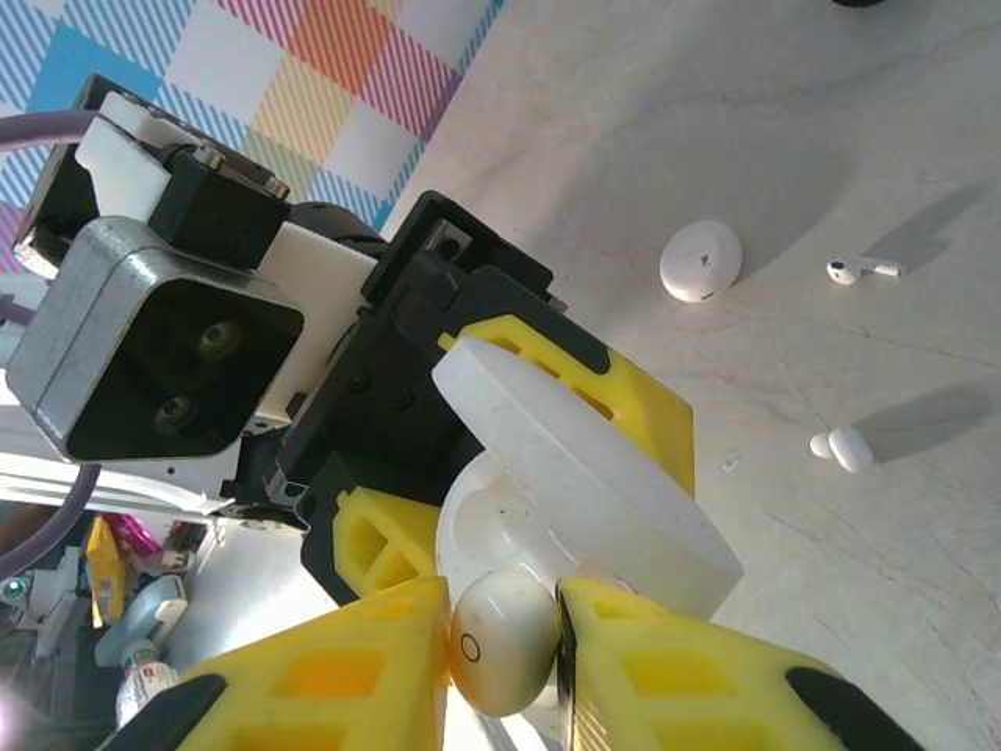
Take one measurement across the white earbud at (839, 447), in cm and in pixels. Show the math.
True size ≈ 1.9 cm
Opposite edges: (832, 432), (852, 471)
Apparent size = √((852 - 832)² + (471 - 432)²) = 44 px
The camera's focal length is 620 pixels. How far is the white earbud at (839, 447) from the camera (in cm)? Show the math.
Distance = focal length · true size / apparent size = 620 · 1.9 / 44 = 26.8 cm
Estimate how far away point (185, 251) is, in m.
0.116
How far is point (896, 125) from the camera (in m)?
0.313
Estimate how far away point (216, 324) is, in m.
0.117
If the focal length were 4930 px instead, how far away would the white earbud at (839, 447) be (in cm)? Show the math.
Distance = focal length · true size / apparent size = 4930 · 1.9 / 44 = 212.9 cm
